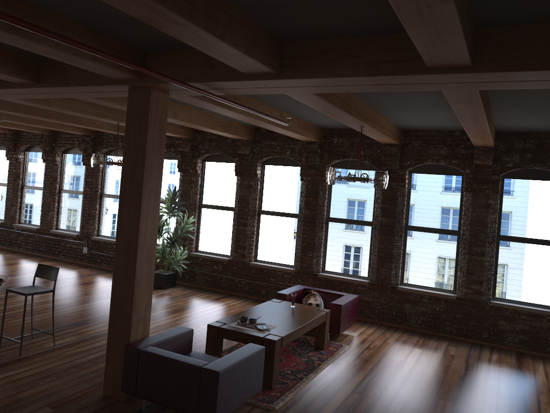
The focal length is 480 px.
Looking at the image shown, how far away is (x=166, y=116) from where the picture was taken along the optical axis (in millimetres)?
4908

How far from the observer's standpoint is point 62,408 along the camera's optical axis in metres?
4.41

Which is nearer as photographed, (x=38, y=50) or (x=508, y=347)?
(x=38, y=50)

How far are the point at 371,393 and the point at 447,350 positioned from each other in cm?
233

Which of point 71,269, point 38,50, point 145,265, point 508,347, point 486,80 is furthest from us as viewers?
point 71,269

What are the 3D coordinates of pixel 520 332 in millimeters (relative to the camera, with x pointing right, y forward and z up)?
(3799, 7355, -2279)

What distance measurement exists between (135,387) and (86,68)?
2960mm

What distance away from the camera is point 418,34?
2.70 m

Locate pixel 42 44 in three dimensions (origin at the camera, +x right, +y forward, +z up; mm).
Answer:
(-1752, 3588, 1051)

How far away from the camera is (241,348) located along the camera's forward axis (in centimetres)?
470

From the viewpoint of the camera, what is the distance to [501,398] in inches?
216

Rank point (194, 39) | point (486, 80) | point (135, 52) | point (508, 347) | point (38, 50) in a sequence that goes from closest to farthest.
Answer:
point (194, 39)
point (486, 80)
point (38, 50)
point (135, 52)
point (508, 347)

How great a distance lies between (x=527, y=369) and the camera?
21.4 feet

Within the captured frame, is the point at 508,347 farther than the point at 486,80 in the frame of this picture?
Yes

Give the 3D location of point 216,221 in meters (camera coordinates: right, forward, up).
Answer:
(-1.25, 10.13, -0.79)

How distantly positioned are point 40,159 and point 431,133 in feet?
33.1

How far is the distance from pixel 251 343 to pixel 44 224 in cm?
935

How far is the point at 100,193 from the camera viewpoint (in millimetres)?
11640

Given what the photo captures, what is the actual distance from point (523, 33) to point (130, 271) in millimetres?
3891

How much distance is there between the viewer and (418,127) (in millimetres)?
7787

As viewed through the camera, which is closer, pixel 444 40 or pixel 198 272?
pixel 444 40

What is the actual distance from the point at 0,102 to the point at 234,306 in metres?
5.27

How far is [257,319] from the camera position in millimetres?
5922
